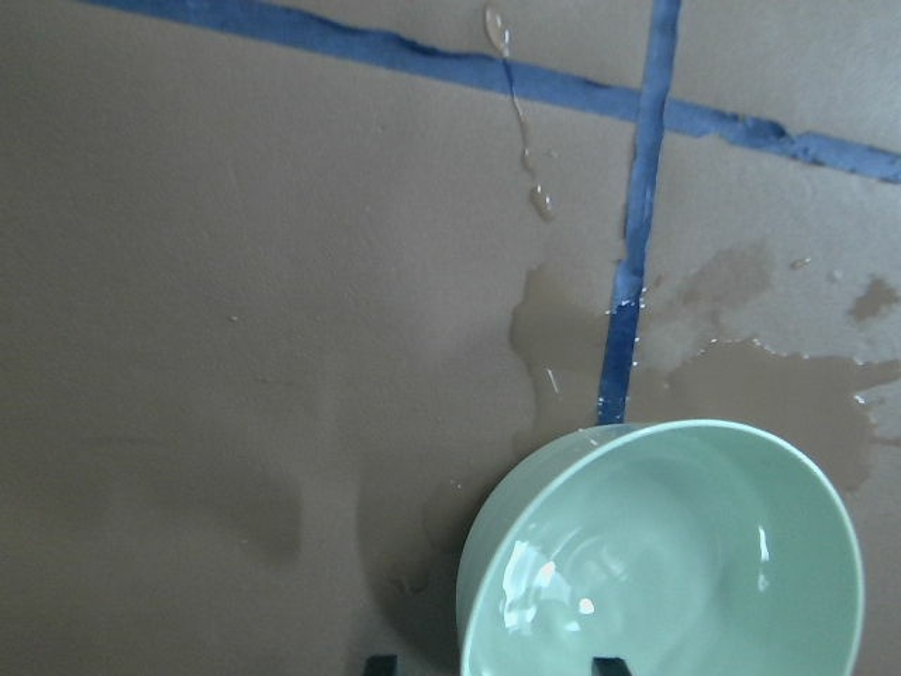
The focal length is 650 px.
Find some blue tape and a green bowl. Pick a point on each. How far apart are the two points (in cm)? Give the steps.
Blue tape: at (655, 97), depth ≈ 20.0 cm
Green bowl: at (686, 548), depth ≈ 21.0 cm
Gap across the image ≈ 14.1 cm
Depth gap = 21.0 - 20.0 = 1.0 cm
Total distance = √(gap across the image² + depth gap²) = √(14.1² + 1.0²) = 14.1 cm
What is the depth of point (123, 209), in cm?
16.3
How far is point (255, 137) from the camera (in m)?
0.170
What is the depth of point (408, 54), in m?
0.178
